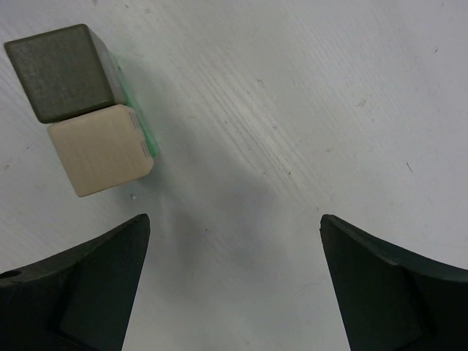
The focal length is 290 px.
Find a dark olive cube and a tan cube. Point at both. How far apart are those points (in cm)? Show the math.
Dark olive cube: at (63, 66), depth ≈ 10.2 cm
Tan cube: at (101, 148), depth ≈ 10.9 cm
Difference in the image plane ≈ 3.1 cm
Depth difference = 10.9 - 10.2 = 0.7 cm
Distance = sqrt(difference in the image plane^2 + depth difference^2) = sqrt(3.1^2 + 0.7^2) = 3.2 cm
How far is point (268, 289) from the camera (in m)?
0.20
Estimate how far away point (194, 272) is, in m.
0.19
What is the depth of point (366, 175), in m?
0.20
